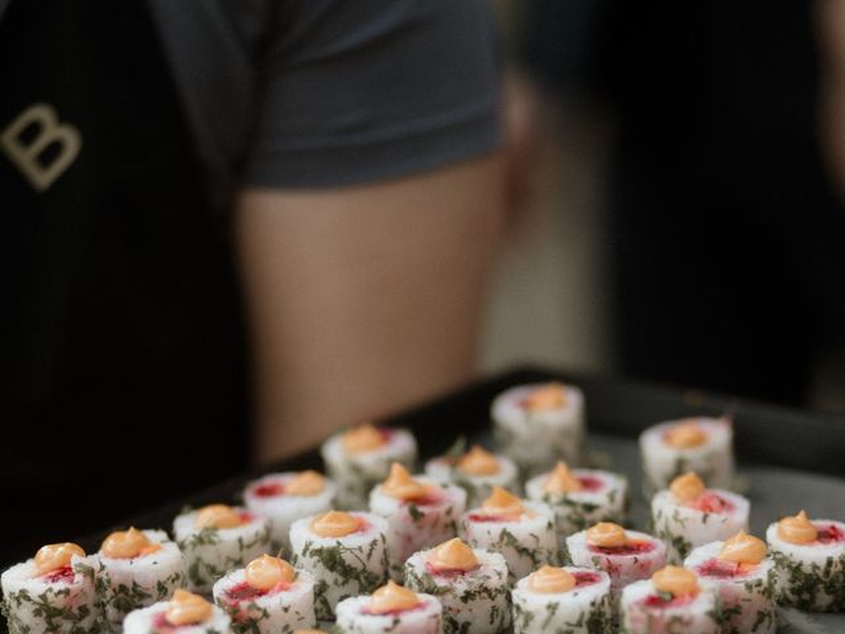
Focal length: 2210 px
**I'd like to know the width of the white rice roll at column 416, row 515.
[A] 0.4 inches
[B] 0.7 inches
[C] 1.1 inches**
[C]

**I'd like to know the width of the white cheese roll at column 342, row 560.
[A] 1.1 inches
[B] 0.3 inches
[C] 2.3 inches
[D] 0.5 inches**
[A]

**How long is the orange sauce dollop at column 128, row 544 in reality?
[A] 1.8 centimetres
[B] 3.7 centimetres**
[A]

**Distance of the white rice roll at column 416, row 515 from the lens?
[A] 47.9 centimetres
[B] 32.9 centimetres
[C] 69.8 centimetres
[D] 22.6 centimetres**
[C]

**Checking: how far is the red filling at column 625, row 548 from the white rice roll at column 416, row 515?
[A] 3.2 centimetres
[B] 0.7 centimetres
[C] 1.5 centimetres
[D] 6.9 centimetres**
[D]

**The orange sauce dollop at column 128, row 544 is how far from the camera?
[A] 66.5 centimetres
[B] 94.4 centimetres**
[A]

